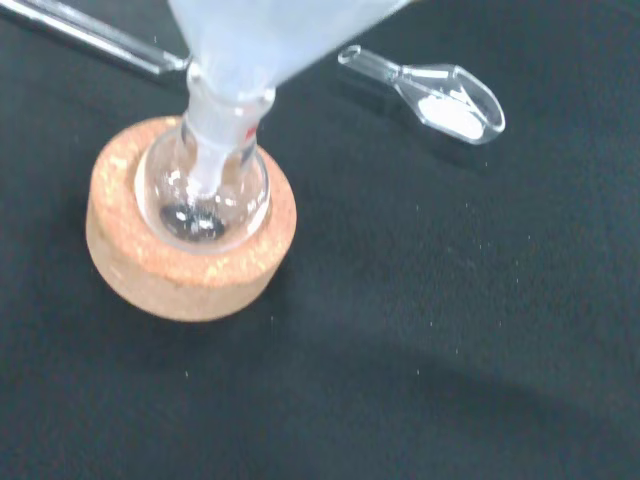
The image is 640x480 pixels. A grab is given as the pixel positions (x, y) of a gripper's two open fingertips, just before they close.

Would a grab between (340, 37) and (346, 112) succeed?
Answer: No

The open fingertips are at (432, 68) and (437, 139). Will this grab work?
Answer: Yes

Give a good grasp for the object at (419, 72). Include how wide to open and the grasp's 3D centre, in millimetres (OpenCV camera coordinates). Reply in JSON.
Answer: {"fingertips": [[395, 59], [395, 115]], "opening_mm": 49, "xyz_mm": [42, -90, 357]}

